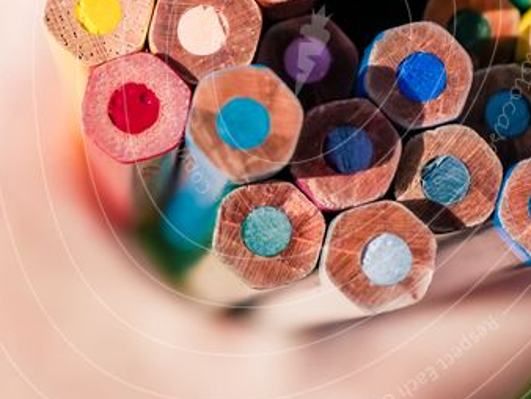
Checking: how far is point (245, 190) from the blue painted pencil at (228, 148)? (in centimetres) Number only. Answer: 0.6
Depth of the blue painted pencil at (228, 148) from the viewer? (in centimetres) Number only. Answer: 13.2
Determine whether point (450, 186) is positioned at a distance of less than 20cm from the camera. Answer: yes
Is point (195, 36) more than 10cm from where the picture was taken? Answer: yes
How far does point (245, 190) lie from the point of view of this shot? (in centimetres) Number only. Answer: 13.6
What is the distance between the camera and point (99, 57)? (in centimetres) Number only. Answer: 13.7
